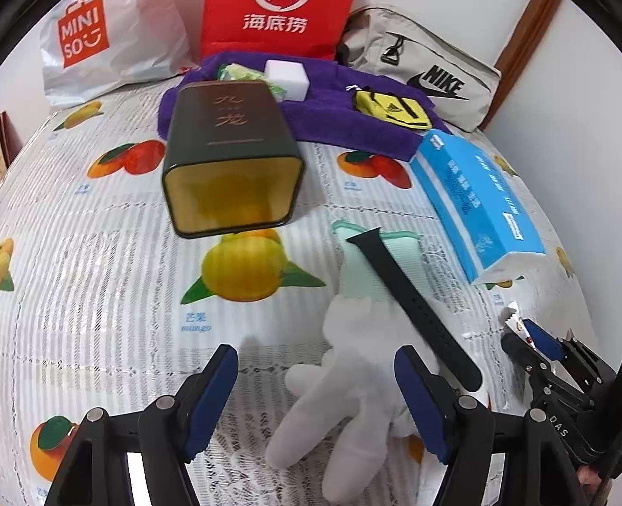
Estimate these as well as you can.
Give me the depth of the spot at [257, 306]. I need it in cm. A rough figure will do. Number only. 15
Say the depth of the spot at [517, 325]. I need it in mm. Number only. 177
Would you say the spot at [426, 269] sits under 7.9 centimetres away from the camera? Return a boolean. False
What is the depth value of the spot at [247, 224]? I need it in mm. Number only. 174
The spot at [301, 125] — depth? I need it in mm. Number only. 238
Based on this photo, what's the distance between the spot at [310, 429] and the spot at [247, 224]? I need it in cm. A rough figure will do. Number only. 13
